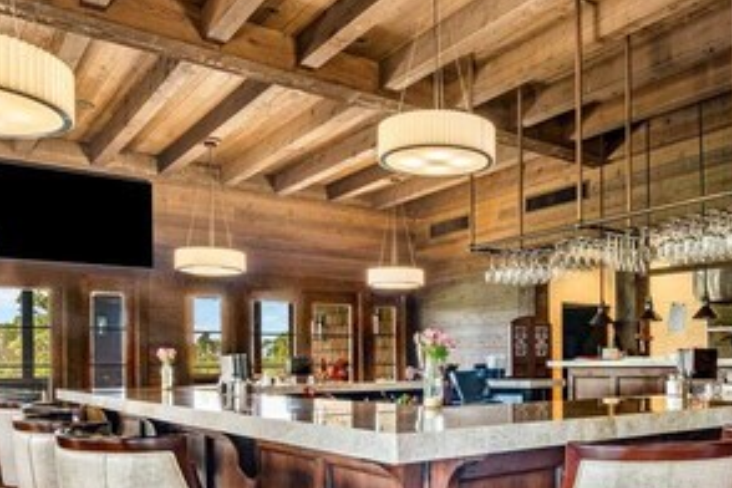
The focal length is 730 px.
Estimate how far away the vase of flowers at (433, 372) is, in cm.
252.0
